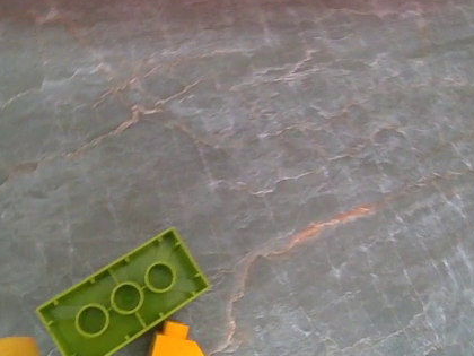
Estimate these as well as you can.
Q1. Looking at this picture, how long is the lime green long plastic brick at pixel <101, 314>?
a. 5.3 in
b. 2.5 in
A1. b. 2.5 in

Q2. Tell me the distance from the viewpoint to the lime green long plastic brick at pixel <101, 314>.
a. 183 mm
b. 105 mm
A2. a. 183 mm

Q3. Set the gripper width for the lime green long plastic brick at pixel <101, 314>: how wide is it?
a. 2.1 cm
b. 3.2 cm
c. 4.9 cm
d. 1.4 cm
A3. b. 3.2 cm

